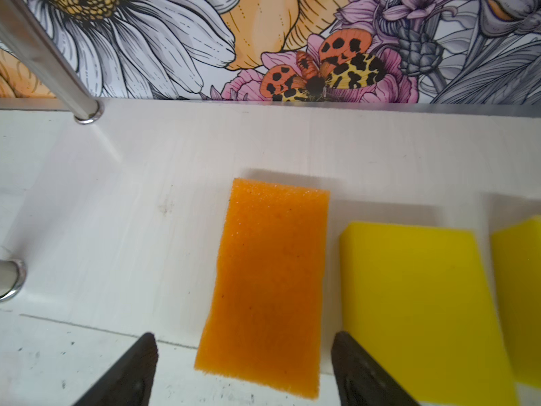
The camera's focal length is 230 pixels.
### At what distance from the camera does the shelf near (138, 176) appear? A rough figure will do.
19cm

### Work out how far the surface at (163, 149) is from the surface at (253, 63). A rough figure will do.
17cm

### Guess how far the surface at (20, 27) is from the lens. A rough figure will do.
15cm

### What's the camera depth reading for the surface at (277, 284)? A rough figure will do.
14cm

